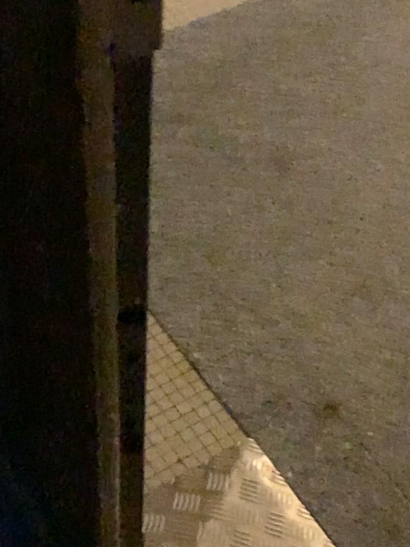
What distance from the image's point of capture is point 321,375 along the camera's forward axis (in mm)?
1702

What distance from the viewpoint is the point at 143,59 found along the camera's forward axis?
0.74 meters

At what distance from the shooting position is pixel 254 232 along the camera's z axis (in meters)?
1.90

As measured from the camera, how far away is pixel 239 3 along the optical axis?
7.63 feet

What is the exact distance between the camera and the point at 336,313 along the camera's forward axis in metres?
1.78

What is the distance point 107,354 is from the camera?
95cm

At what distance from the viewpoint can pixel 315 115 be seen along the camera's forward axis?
6.90 feet

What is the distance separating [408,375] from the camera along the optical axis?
171 centimetres
